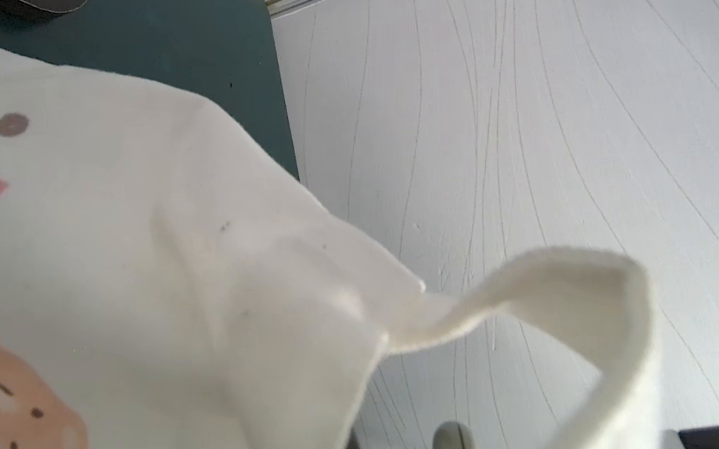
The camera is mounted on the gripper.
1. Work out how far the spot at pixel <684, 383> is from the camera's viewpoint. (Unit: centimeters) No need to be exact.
64 centimeters
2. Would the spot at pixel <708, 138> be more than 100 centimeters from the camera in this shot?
no
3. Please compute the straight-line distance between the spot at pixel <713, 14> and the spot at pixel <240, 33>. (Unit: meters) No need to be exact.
0.60 meters
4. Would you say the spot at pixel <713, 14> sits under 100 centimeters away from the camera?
yes
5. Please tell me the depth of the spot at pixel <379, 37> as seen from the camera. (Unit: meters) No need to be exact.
0.73 meters
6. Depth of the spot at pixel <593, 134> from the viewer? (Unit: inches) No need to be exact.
26 inches
